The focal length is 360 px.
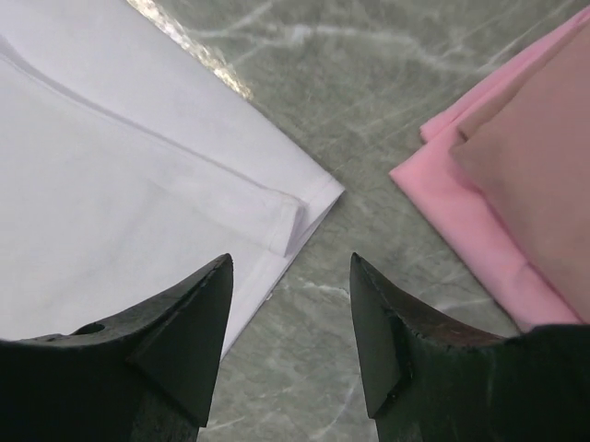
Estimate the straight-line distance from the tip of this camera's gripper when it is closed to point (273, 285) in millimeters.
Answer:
123

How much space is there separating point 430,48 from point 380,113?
56 millimetres

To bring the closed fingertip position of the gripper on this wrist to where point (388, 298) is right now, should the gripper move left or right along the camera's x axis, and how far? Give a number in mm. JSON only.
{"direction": "right", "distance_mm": 28}

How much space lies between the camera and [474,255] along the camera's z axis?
0.252m

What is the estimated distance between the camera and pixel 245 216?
25.8 cm

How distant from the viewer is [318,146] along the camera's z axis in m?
0.256

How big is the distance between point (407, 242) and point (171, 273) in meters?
0.174

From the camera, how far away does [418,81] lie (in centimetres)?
25.1

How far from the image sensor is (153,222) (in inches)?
10.19

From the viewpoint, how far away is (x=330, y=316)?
0.272 m

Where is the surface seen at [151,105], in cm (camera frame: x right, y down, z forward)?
(-10.4, -7.8, 24.9)

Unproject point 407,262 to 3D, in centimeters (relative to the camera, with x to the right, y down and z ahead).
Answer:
(7.7, 3.2, 26.8)

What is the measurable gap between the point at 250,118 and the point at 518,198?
6.98 inches

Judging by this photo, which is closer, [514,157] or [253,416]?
[514,157]

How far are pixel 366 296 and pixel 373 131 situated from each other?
0.173 m

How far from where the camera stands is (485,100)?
9.34 inches

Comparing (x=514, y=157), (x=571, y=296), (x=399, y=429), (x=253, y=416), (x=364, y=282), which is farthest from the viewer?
(x=253, y=416)

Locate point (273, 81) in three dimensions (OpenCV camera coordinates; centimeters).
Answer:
(-2.0, -9.5, 24.9)

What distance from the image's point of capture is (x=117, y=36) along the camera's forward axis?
0.794 feet

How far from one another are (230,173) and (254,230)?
0.144 ft

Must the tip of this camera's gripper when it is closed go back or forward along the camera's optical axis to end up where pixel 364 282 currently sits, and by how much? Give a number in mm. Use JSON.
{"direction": "back", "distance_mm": 37}

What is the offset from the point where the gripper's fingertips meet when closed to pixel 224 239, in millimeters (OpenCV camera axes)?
(-51, -3, 113)

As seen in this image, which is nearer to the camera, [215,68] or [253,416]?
[215,68]

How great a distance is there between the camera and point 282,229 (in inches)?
10.14

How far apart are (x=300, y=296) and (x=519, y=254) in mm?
155

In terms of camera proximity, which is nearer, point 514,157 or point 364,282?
point 364,282

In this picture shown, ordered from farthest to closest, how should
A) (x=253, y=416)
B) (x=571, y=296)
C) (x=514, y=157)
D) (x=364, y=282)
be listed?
(x=253, y=416)
(x=571, y=296)
(x=514, y=157)
(x=364, y=282)
